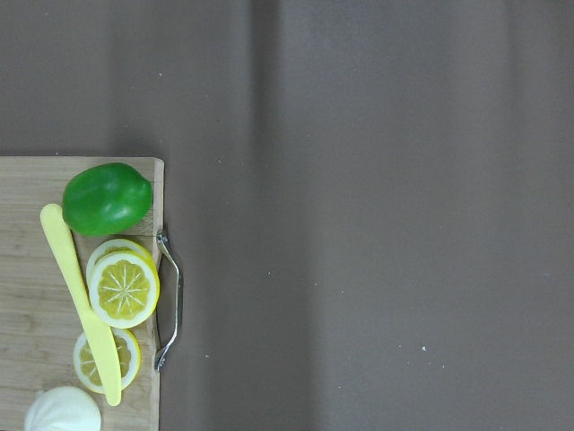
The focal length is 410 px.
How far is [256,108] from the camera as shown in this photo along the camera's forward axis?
0.34 meters

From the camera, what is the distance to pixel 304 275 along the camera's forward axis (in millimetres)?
339

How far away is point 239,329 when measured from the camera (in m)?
0.35

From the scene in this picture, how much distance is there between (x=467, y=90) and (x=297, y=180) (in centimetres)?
14.9

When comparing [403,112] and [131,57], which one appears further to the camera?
[131,57]

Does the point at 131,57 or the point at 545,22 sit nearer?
the point at 545,22

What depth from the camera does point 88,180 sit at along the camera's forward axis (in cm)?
29.9

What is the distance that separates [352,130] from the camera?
0.33m

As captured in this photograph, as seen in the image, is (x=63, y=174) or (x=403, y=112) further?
(x=63, y=174)

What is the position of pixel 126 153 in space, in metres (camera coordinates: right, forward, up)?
(-0.140, 0.359, 0.052)

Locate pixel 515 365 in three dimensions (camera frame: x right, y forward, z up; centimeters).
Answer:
(17.4, 31.7, -11.6)

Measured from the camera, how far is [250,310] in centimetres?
34.5

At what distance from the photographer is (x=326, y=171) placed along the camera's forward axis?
33.6 cm

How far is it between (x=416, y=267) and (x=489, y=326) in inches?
2.78

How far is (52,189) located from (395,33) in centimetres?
31.1

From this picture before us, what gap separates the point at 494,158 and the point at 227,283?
9.23 inches

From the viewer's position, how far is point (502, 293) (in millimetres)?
318

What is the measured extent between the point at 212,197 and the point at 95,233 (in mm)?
94

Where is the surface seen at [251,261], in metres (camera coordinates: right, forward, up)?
(-0.030, 0.345, -0.040)

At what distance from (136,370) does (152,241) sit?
10.5cm

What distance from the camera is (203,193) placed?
0.35 m
